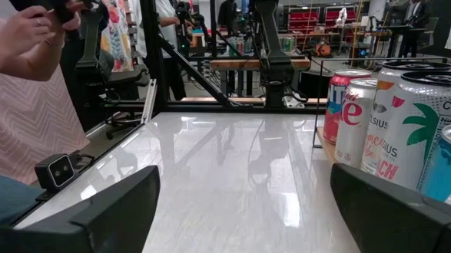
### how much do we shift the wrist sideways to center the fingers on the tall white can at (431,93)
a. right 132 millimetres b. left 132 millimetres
a. right 132 millimetres

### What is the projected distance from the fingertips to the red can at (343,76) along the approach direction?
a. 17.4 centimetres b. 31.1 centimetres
b. 31.1 centimetres

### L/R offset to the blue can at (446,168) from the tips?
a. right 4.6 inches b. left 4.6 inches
a. right 4.6 inches

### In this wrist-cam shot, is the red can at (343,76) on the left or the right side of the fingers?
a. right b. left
a. right

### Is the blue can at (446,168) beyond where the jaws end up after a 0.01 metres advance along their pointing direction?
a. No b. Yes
b. Yes

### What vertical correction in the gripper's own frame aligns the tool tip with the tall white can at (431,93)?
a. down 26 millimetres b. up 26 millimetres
b. up 26 millimetres

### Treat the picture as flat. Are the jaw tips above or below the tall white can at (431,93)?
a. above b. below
b. below

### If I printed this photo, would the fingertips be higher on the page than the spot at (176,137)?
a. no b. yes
a. no

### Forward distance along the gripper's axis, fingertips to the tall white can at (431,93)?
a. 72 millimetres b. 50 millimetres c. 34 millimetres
a. 72 millimetres

